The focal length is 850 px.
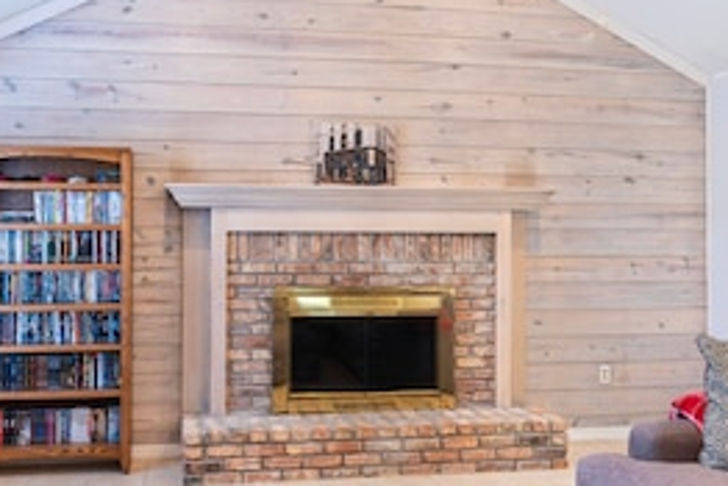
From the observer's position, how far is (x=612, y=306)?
543 centimetres

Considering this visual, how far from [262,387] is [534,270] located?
1.83 m

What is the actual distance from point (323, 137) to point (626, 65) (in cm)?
203

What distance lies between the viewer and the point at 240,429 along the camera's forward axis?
4.41 m

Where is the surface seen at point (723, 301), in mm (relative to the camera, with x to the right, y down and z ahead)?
(2265, 369, 5414)

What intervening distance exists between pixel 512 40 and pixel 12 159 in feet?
9.97

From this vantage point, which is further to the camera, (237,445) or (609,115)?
(609,115)

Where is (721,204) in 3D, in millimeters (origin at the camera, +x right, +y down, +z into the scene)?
(2255, -246, 5436)

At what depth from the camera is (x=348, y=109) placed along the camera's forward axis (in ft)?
16.5

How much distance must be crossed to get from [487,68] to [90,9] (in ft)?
7.77

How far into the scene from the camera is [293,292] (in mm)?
4783

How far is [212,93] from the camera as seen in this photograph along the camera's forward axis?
486 centimetres

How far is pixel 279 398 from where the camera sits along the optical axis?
186 inches

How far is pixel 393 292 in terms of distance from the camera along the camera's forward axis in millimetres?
4908

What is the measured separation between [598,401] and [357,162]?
217 cm

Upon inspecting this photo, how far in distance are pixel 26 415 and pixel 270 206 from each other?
5.66 feet

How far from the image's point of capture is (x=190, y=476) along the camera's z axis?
4.31 meters

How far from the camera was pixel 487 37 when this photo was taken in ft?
17.2

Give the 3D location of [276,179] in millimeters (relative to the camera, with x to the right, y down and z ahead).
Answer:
(-517, -373, 4942)

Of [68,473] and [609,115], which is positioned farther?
[609,115]

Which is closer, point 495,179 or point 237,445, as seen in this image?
point 237,445
